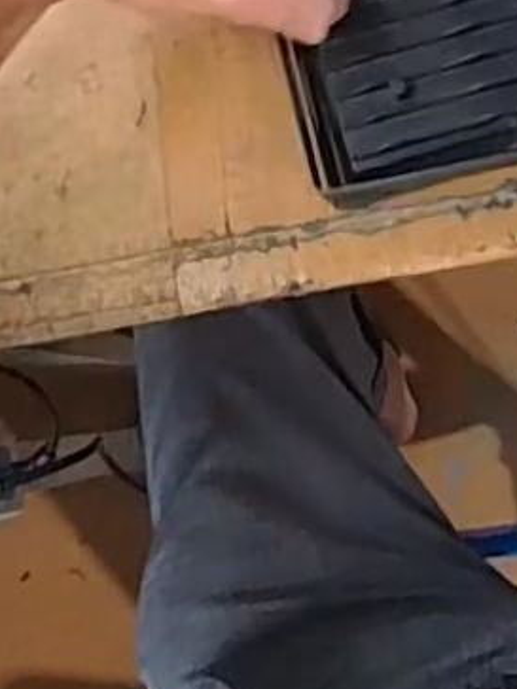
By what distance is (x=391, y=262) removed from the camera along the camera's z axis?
15.42 inches

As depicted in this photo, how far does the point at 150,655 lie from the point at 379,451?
0.18 m

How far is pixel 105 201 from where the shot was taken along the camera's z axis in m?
0.41

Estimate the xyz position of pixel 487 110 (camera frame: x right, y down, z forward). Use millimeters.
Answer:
(82, -83, 370)

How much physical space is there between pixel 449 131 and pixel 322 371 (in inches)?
11.72

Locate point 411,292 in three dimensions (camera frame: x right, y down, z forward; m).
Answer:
(0.170, -0.058, 1.166)

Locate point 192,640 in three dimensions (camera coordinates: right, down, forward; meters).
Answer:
(-0.035, 0.161, 0.601)

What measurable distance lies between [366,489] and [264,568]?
2.96 inches

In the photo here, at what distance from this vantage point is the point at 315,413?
2.115 feet

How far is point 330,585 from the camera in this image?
0.60 meters

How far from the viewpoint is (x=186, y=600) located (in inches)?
24.00

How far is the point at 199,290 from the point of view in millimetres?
404

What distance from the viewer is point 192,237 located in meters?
0.41

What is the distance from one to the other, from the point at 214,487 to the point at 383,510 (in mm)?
99

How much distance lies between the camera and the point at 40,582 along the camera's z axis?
4.238ft

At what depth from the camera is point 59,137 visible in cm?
41.8

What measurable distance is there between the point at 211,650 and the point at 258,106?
32.1 cm
